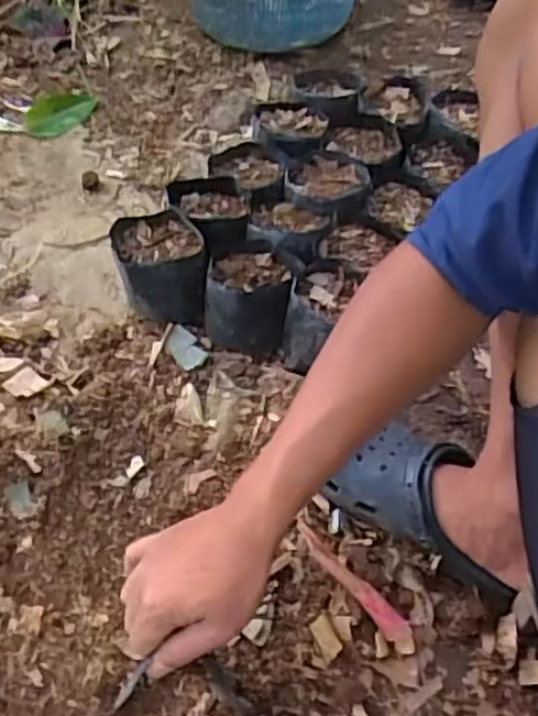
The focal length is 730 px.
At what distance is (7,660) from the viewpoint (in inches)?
22.61

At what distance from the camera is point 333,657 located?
0.62 metres

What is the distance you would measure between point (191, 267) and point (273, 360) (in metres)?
0.14

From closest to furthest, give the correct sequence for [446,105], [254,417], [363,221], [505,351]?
[505,351]
[254,417]
[363,221]
[446,105]

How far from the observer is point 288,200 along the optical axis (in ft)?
2.86

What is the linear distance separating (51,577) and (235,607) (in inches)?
9.07

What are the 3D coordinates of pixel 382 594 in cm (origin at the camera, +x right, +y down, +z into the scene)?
(10.0, 20.9, 64.7)

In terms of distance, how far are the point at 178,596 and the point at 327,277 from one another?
39.8cm

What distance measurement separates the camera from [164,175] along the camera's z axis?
3.356 feet

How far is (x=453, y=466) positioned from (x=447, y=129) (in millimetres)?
485

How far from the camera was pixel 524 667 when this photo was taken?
0.63 m

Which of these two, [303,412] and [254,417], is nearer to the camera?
[303,412]

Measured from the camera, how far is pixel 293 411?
50.5cm

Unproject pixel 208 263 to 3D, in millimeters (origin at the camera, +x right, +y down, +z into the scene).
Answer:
(-65, -102, 777)

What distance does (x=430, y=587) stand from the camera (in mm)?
657

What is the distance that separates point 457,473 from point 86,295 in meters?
0.47

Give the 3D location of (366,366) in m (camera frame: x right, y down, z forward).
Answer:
(0.066, 0.006, 0.490)

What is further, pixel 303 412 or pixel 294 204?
pixel 294 204

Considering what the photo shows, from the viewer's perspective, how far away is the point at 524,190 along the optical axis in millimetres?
402

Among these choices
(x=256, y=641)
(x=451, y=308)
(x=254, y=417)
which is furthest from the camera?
(x=254, y=417)

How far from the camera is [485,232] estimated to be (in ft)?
1.40

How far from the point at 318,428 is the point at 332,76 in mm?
710

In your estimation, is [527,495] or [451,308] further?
[527,495]
